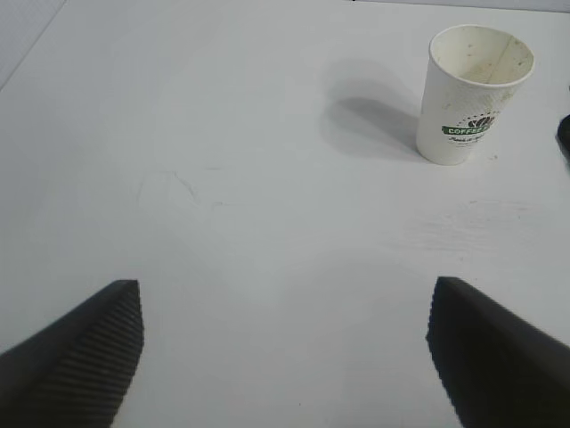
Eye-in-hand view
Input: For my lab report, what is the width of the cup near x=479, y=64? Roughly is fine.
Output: It measures about 8 centimetres.
